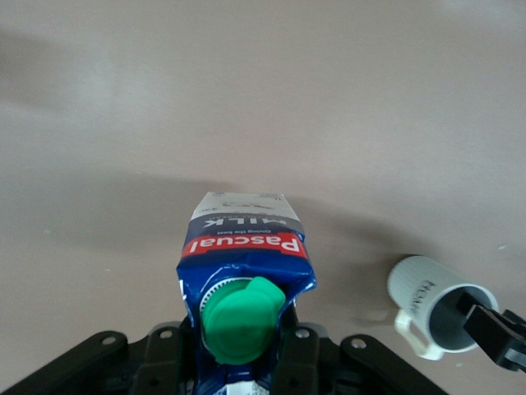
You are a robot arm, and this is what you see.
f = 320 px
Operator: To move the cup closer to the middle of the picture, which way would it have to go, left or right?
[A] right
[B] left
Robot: B
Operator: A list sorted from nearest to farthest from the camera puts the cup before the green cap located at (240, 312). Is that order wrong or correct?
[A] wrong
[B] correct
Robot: A
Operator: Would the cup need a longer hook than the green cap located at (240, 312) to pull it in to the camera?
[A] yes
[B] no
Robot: A
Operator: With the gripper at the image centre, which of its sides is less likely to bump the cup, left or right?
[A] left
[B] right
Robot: A
